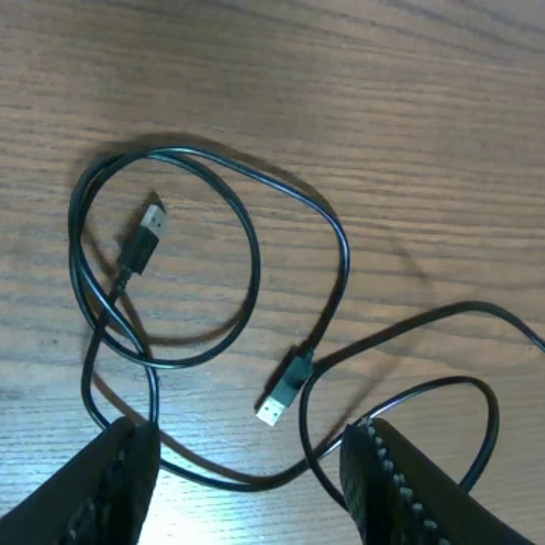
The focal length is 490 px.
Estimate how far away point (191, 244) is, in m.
0.255
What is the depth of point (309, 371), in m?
0.270
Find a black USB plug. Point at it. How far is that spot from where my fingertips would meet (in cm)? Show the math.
Where the fingertips would meet: pixel (246, 447), depth ≈ 9.5 cm
Black USB plug: pixel (146, 236), depth ≈ 23.9 cm
Forward = object depth − fingertip depth = 23.9 − 9.5 = 14.4 cm
Right of the fingertips ≈ -5.0 cm
Down from the fingertips ≈ -5.1 cm
Straight-line distance = √(forward² + right² + down²) = √(14.4² + (-5.0)² + (-5.1)²) = 16.1 cm
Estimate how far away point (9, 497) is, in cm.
24.1
